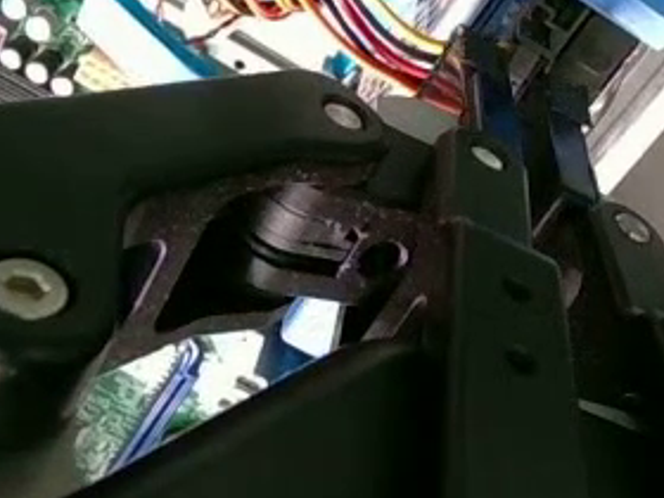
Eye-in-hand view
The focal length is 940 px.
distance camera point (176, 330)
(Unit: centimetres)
10.9 cm
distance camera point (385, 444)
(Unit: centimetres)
7.8 cm
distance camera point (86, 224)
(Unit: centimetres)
7.9 cm
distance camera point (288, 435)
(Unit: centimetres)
7.6 cm
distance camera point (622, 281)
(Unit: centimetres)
11.0 cm
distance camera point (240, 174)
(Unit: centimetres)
9.7 cm
